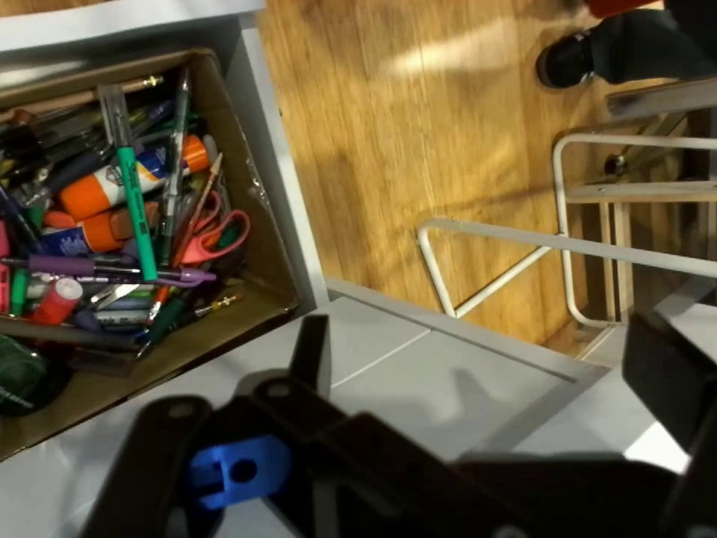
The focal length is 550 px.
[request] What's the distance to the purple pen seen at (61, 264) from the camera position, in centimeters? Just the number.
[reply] 36.8
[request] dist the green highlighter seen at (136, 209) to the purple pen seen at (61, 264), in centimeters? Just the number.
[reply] 5.9
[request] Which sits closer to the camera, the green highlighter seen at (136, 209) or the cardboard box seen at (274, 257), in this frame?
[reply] green highlighter
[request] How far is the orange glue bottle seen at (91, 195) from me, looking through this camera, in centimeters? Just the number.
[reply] 38.0
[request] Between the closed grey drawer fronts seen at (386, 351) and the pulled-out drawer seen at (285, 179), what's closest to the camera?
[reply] closed grey drawer fronts
